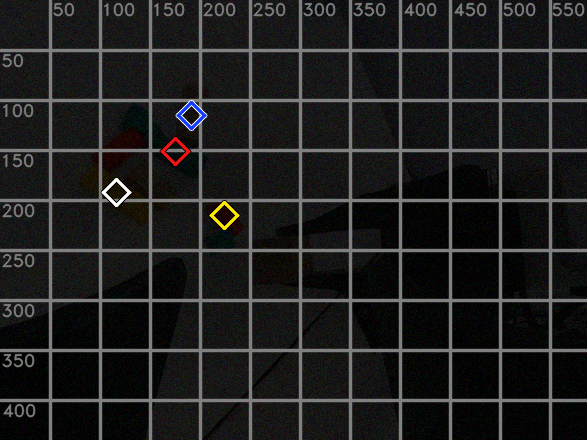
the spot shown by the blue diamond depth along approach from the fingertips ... 12.0 in
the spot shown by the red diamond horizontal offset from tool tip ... left: 5.1 in
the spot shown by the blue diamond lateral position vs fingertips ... left: 4.7 in
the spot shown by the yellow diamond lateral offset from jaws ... left: 3.0 in
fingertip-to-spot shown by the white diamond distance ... 11.1 in
